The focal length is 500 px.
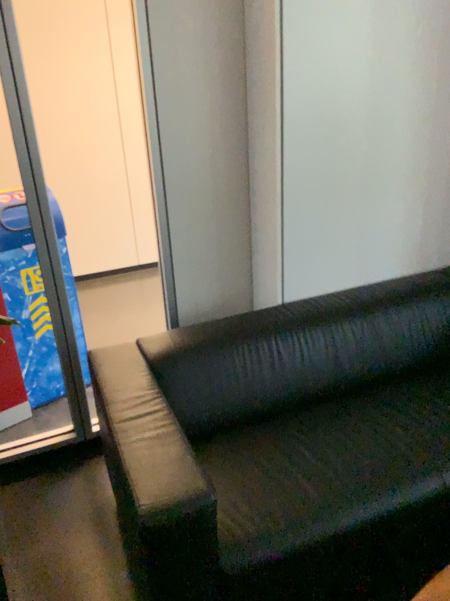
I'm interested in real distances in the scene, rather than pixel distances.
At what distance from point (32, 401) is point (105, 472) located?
0.84 metres

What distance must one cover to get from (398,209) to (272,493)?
1.33 metres

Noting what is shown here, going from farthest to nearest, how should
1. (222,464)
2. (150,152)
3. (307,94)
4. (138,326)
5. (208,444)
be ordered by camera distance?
(138,326), (150,152), (307,94), (208,444), (222,464)

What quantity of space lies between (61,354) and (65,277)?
0.31 metres

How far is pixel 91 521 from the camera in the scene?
6.26ft

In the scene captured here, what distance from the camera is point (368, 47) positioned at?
184cm

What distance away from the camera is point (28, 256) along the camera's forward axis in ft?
7.77

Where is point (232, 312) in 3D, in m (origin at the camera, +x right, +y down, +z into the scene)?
(0.04, 0.08, 2.31)

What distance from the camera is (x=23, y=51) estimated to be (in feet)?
11.5

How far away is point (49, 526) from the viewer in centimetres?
190

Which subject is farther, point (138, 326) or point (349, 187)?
point (138, 326)

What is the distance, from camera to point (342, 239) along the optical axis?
2.10 metres

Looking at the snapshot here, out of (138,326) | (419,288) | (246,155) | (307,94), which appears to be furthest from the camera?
(138,326)

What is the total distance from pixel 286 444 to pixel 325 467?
0.16 meters

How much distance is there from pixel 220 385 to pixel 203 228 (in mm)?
696

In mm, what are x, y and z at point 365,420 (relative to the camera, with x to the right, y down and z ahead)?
(498, 443, 1766)

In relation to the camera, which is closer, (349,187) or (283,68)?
(283,68)

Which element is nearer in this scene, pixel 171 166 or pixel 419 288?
pixel 171 166

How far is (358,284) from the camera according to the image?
222 centimetres

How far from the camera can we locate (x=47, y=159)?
383 centimetres

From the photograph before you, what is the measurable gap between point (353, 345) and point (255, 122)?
94 cm

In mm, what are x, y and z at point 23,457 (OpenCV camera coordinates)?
(-866, 706, 2170)

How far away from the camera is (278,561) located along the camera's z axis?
1316mm
